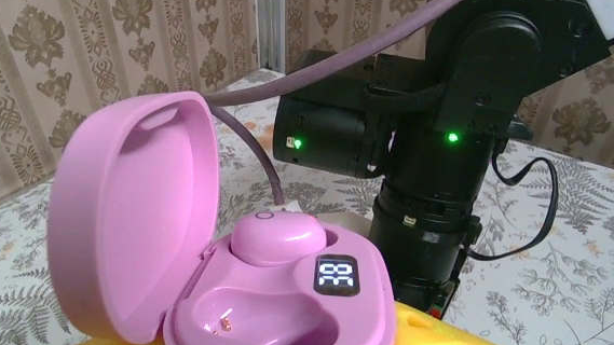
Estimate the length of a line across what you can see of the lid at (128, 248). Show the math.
True size ≈ 3.9 cm
Edges: (119, 338), (145, 95)
Apparent size = √((145 - 119)² + (338 - 95)²) = 244 px
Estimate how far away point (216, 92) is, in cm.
78.8
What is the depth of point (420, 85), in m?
0.227
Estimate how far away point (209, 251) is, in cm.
9.6
